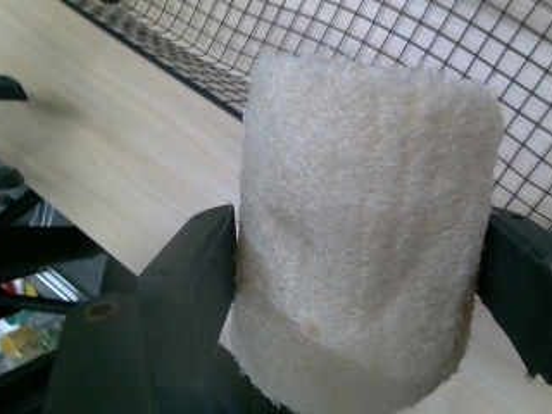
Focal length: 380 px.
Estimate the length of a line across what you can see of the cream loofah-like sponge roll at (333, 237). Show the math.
Physical size ≈ 5.5 cm
Endpoints: (240, 225), (481, 258)
Apparent size = √((481 − 240)² + (258 − 225)²) = 243 px
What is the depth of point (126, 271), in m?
0.549
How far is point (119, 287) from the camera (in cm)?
55.9
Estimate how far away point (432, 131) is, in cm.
6.8
